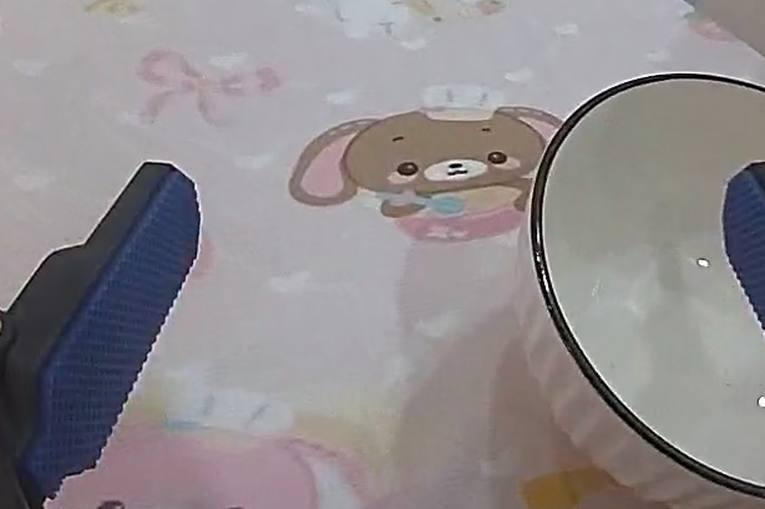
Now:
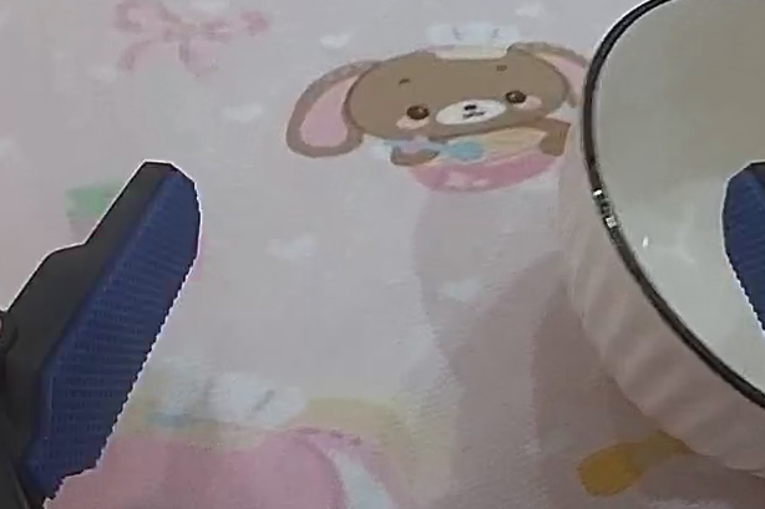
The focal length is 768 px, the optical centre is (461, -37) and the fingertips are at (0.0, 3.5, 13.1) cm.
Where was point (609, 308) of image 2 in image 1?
[545, 355]
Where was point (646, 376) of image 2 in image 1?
[572, 414]
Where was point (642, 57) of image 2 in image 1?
[598, 139]
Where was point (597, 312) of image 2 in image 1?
[536, 357]
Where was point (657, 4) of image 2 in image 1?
[617, 92]
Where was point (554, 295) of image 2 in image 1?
[514, 336]
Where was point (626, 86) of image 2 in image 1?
[580, 165]
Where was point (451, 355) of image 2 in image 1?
[421, 383]
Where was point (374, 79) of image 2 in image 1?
[371, 135]
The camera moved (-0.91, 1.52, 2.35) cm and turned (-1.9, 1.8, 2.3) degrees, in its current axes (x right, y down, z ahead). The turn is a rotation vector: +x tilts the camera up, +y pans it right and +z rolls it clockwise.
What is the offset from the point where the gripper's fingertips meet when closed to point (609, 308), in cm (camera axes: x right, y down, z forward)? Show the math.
Match in image 1: (545, 355)
Lens distortion: large, but it mostly cancels out here
Without the rotation = (545, 355) rotated by (1.9, -1.8, -2.3) degrees = (534, 319)
Shift in x = 534 - 609 = -75 px
Pixels from centre = 534 - 461 = 73 px
Depth = (focal length * move right - pixels from centre * move ahead) / shift = (768 * (-0.91) - 73 * 2.35) / (-75) = (-698.88 - 171.55) / (-75) = -870.43 / (-75) = 11.6 cm
Right of the camera: about 2.5 cm
Down from the camera: about 5.7 cm
From the fingertips = (right, down, depth) - fingertips = (2.5, 5.7, 11.6) - (0.0, 3.5, 13.1) = (2.5, 2.2, -1.5) cm
If I closed now, would that point be between the fingertips? maybe
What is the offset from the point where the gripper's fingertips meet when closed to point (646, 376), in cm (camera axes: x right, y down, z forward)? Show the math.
Match in image 1: (572, 414)
Lens distortion: large, but it mostly cancels out here
Without the rotation = (572, 414) rotated by (1.9, -1.8, -2.3) degrees = (563, 374)
Shift in x = 563 - 646 = -83 px
Pixels from centre = 563 - 461 = 102 px
Depth = (focal length * move right - pixels from centre * move ahead) / shift = (768 * (-0.91) - 102 * 2.35) / (-83) = (-698.88 - 239.7) / (-83) = -938.58 / (-83) = 11.3 cm
Right of the camera: about 3.1 cm
Down from the camera: about 7.0 cm
From the fingertips = (right, down, depth) - fingertips = (3.1, 7.0, 11.3) - (0.0, 3.5, 13.1) = (3.1, 3.5, -1.8) cm
If I closed now, would that point be between the fingertips? no
